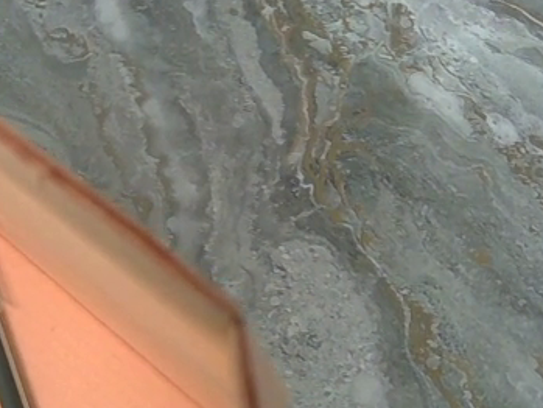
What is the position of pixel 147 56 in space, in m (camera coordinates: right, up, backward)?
(-0.057, 0.066, -0.276)

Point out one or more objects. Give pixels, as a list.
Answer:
- raised side wall (66,220)

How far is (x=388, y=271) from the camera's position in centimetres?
24.6

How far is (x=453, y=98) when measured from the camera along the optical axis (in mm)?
285

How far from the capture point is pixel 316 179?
0.260 metres

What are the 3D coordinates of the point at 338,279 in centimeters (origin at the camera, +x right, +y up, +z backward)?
(2.6, -3.0, -24.3)

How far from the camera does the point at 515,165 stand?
0.274 meters

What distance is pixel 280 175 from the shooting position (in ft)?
0.849

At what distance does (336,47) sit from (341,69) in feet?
0.040

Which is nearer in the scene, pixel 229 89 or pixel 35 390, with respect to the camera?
pixel 35 390

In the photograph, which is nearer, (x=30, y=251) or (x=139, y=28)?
(x=30, y=251)

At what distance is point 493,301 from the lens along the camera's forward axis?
24.6cm

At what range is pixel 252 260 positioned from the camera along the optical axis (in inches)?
9.52

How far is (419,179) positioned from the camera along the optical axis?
0.265 meters

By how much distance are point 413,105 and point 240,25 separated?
8.9cm

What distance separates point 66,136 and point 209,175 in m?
0.063

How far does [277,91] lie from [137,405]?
14.8cm

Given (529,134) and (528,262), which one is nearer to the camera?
(528,262)
